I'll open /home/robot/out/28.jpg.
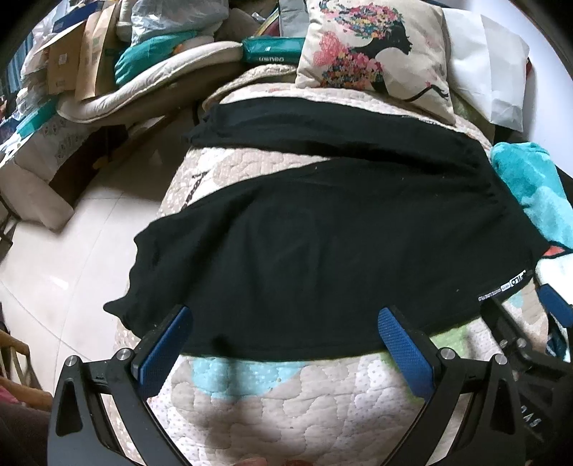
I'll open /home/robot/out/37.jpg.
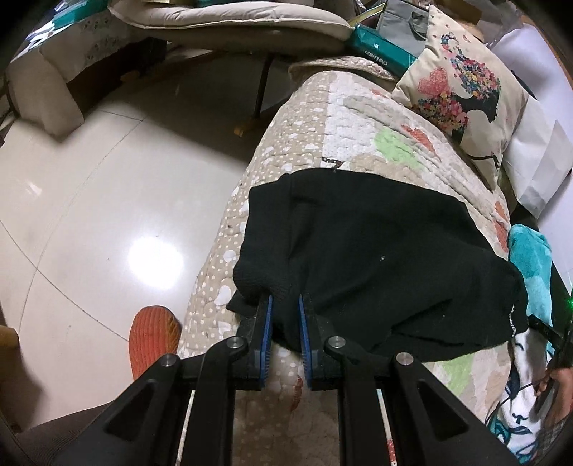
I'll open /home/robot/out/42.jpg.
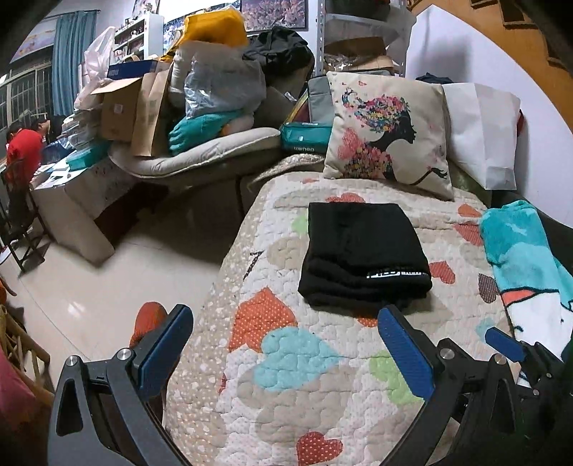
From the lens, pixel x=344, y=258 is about 28.7 centimetres away.
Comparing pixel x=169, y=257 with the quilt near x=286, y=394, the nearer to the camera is the quilt near x=286, y=394.
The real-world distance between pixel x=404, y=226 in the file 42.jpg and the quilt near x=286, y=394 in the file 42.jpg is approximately 29.5 centimetres.
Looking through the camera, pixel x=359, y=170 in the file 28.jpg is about 22.1 centimetres away.
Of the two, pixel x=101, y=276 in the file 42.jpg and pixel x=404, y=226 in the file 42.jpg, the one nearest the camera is pixel x=404, y=226 in the file 42.jpg.
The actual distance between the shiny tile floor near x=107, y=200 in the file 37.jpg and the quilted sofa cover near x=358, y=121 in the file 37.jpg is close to 61.3 centimetres.
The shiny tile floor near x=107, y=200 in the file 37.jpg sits 44.2 centimetres from the camera.
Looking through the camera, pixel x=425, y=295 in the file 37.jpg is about 16.1 centimetres away.
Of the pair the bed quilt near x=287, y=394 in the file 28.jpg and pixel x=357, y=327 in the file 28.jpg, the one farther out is pixel x=357, y=327 in the file 28.jpg.
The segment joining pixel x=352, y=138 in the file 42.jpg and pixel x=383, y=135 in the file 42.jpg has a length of 8.2 centimetres.
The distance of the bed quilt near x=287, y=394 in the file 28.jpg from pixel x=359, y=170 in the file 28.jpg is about 21.8 centimetres.
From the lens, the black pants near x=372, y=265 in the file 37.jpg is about 16.0 centimetres away.
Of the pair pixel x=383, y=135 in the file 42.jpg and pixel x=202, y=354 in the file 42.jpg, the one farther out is pixel x=383, y=135 in the file 42.jpg.
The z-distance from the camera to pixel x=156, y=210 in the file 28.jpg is 64.8 centimetres.
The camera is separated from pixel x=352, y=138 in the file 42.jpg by 50.6 centimetres.
